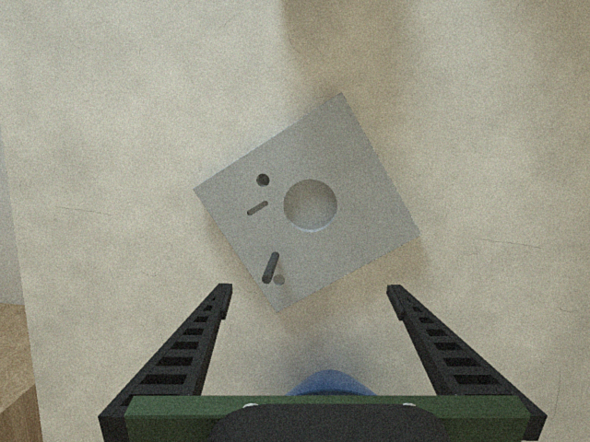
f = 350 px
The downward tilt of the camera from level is 76 deg.
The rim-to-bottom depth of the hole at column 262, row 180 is 0.4 inches.
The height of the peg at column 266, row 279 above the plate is 1.9 inches.
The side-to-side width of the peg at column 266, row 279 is 0.3 inches.
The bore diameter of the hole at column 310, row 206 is 1.7 inches.
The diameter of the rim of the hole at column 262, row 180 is 0.4 inches.
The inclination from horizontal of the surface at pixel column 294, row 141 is 0 deg.
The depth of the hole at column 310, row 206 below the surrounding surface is 0.3 inches.
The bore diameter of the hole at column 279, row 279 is 0.4 inches.
